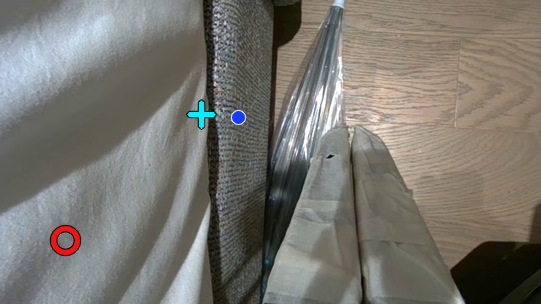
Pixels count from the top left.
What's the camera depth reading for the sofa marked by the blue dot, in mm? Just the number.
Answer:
317
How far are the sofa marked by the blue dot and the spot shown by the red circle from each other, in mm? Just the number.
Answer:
197
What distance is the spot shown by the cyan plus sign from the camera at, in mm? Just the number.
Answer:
245
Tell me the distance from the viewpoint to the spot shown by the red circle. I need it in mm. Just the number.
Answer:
132
